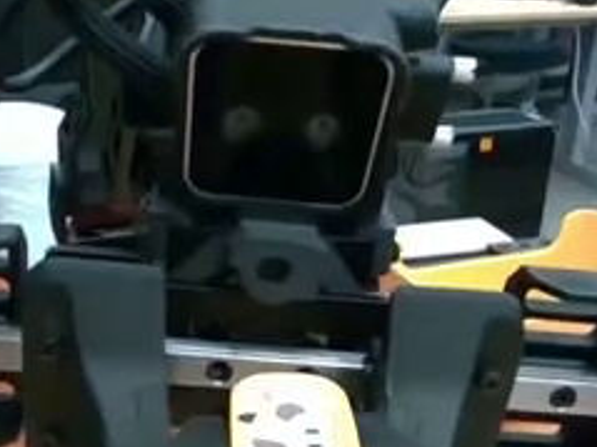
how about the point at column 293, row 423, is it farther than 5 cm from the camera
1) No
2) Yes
2) Yes
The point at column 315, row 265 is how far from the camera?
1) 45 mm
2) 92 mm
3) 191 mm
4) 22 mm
3) 191 mm
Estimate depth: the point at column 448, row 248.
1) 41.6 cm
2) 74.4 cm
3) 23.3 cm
2) 74.4 cm
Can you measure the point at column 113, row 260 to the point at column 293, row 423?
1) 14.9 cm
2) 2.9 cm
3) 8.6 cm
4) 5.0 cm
3) 8.6 cm
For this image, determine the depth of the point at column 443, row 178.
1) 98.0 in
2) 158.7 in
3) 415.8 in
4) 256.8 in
1) 98.0 in
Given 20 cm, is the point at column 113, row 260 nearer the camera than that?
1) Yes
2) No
1) Yes
